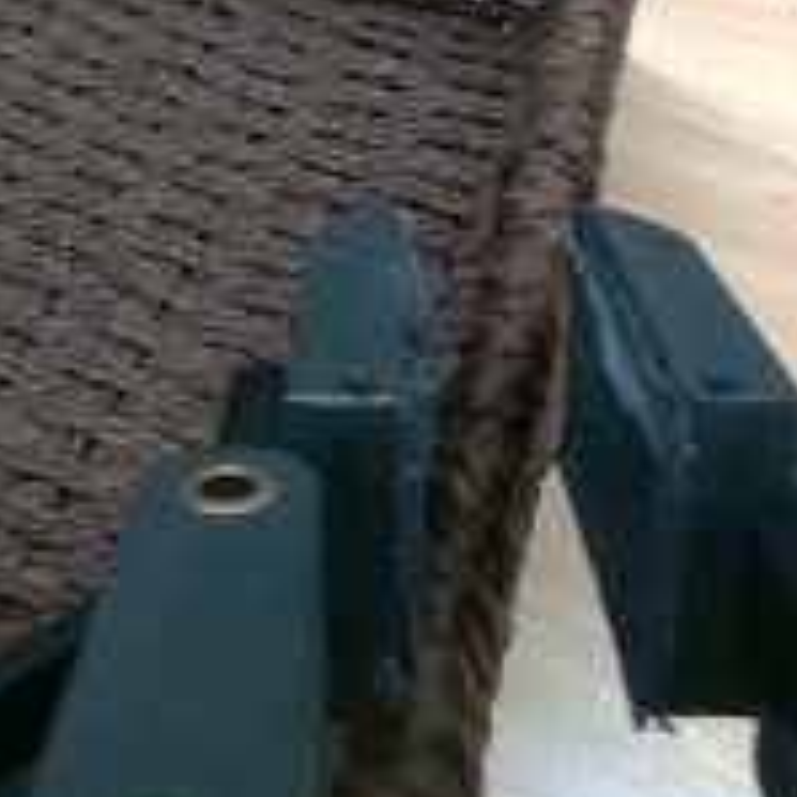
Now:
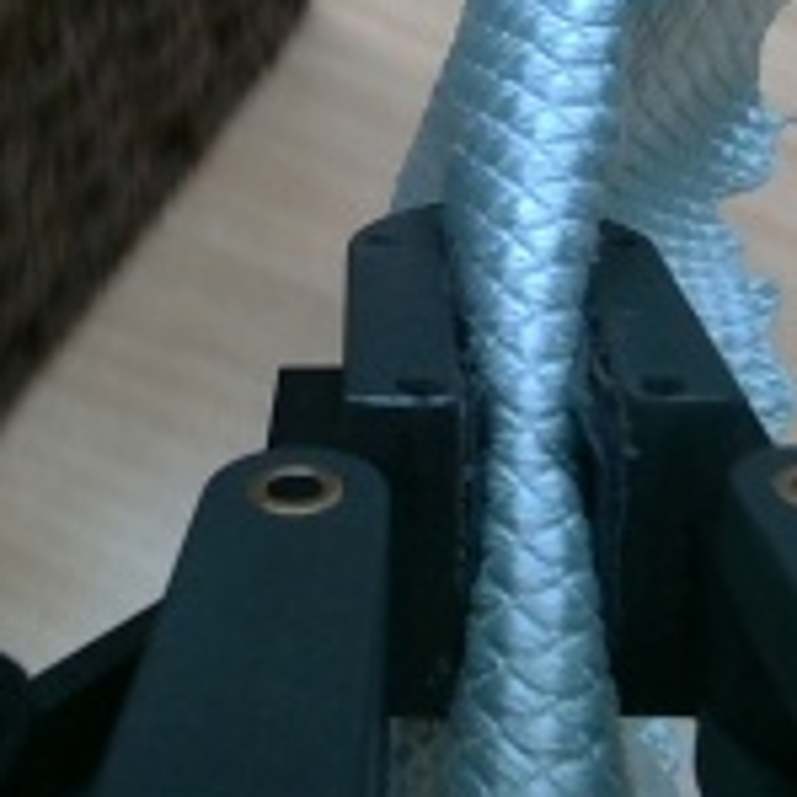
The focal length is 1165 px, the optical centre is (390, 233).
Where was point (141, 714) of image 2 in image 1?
on the gripper
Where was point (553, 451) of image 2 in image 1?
moved
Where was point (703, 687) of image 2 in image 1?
on the gripper
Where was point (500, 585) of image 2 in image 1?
moved
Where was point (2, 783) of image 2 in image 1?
on the gripper
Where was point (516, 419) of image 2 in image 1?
moved
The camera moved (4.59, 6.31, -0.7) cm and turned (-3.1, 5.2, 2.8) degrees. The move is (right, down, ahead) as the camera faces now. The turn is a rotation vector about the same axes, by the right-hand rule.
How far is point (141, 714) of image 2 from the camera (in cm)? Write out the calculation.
Same point in image 1: it moves with the camera, so can't triangulate
Depth by eye ≈ 5.4 cm
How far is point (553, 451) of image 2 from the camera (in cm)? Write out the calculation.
Same point in image 1: it moved, so can't triangulate
Depth by eye ≈ 8.8 cm
